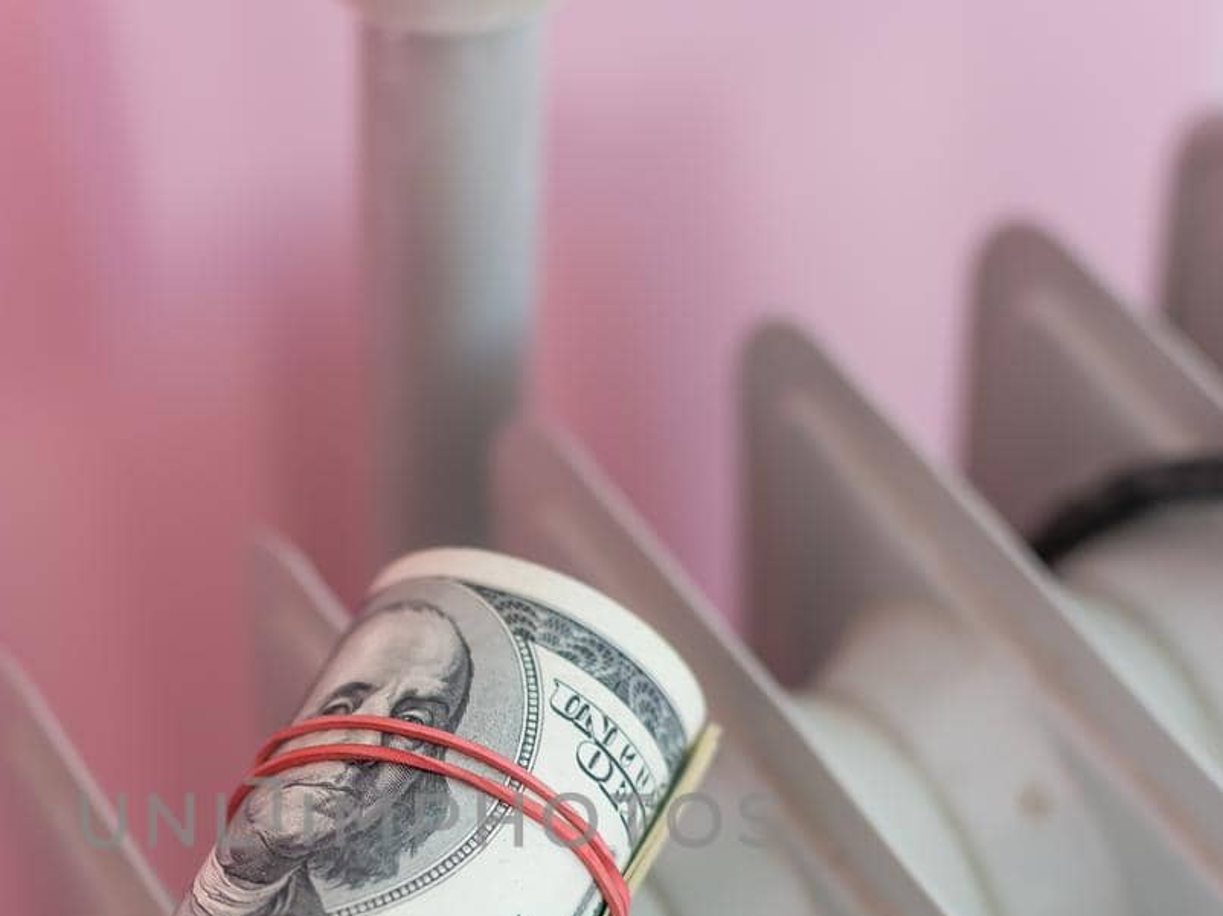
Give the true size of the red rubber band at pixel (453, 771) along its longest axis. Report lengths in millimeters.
About 42 millimeters
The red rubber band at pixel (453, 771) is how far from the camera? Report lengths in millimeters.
About 393 millimeters
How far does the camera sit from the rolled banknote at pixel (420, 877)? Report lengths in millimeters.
About 387 millimeters
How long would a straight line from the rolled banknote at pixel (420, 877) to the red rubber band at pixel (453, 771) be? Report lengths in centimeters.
About 1.4 centimeters
